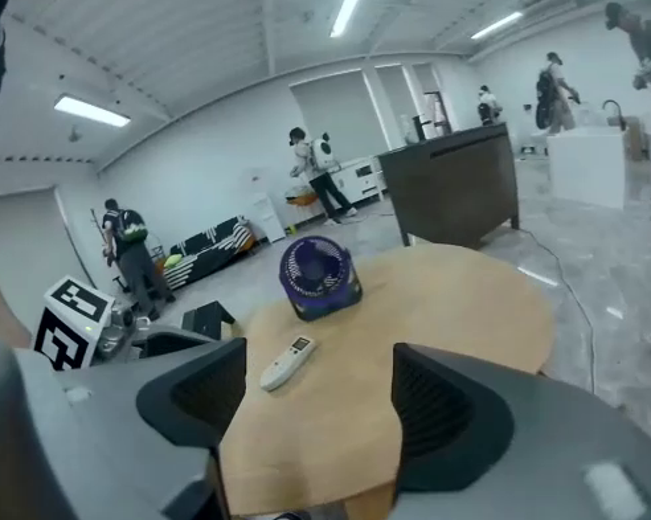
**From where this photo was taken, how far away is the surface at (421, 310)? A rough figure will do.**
about 0.4 metres

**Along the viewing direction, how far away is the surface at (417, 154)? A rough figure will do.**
about 0.8 metres

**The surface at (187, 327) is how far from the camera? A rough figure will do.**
about 0.5 metres

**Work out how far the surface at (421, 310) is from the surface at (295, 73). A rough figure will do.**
about 4.2 metres

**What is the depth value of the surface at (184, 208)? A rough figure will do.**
about 3.1 metres

